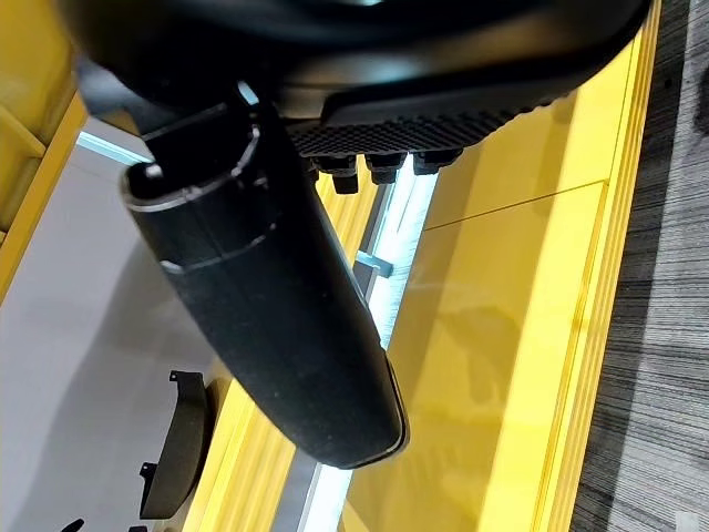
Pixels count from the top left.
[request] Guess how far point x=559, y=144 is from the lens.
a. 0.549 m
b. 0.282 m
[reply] a
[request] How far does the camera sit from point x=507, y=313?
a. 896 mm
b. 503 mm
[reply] b
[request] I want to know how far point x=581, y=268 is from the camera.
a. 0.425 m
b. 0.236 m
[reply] a
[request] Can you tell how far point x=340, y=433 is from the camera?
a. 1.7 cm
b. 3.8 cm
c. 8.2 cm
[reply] c
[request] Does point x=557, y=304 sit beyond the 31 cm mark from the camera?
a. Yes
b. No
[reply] a
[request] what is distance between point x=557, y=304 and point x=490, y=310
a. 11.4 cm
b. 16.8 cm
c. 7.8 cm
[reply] a
